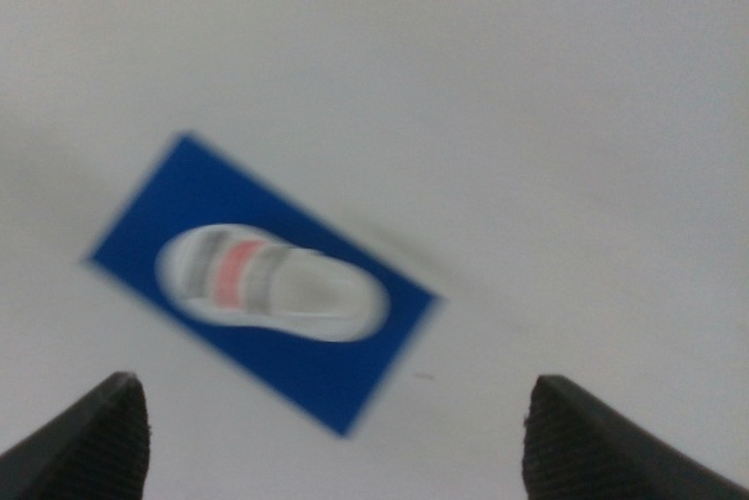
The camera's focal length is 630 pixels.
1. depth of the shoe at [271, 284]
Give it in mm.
I'd say 358 mm.
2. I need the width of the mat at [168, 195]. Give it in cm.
Close to 10.0 cm.
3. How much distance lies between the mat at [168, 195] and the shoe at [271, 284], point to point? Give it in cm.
About 9.5 cm.
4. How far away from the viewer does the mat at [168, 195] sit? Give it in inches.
Approximately 15.7 in.
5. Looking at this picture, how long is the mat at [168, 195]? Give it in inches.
Maybe 7.5 in.
